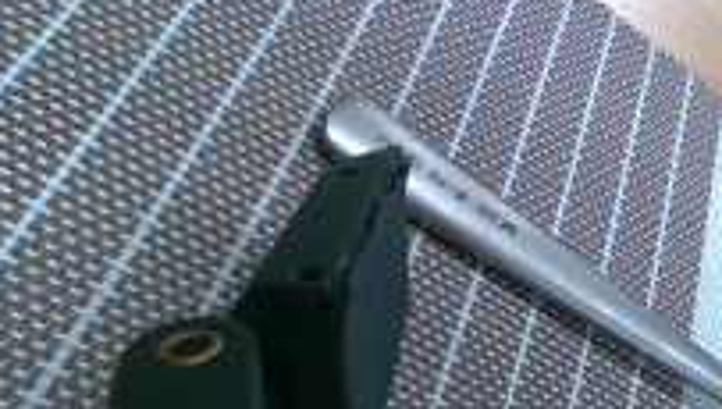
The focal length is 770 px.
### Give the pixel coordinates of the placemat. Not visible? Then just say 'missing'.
(30, 97)

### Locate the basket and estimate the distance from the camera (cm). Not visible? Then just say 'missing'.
missing

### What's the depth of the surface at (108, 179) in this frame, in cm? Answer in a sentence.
Its depth is about 12.1cm.

